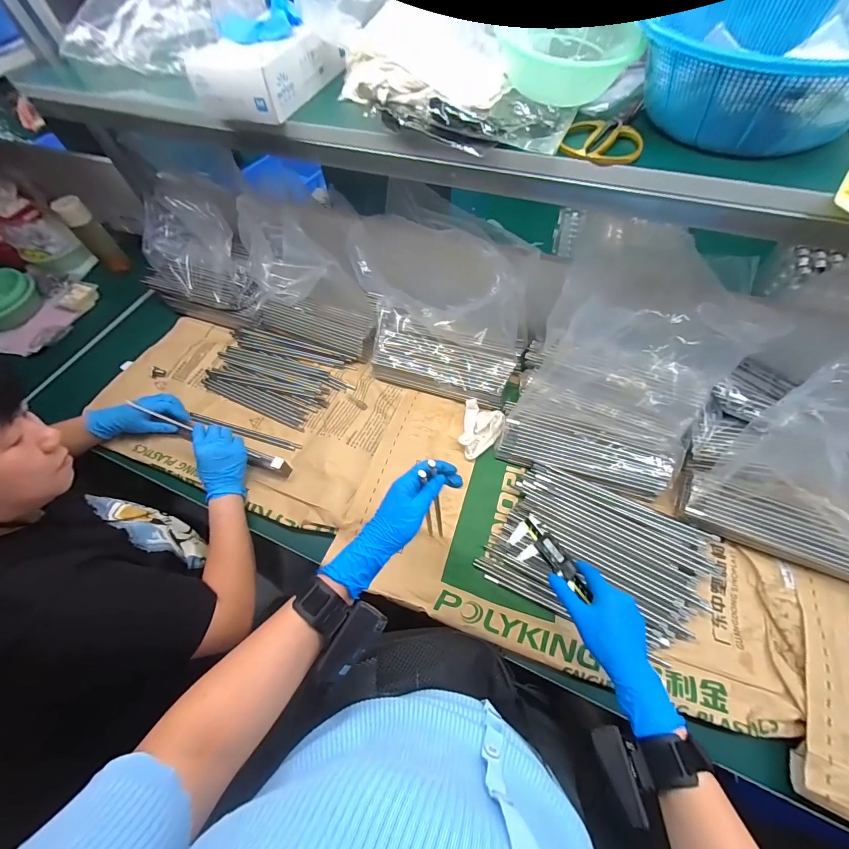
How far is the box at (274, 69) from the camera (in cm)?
52.9
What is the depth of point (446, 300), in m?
0.635
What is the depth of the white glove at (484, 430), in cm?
73.7
